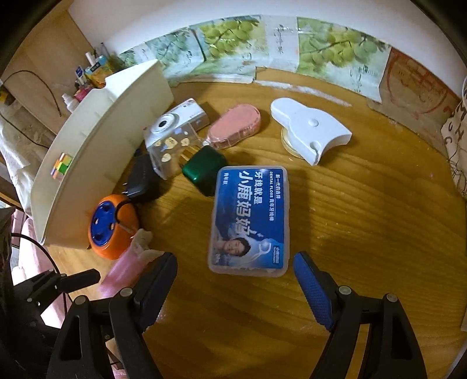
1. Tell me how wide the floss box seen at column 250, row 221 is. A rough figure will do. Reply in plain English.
A grasp on the floss box seen at column 250, row 221 requires a jaw opening of about 0.06m.
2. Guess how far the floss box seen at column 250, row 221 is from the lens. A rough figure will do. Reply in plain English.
The picture puts the floss box seen at column 250, row 221 at a depth of 0.13m.
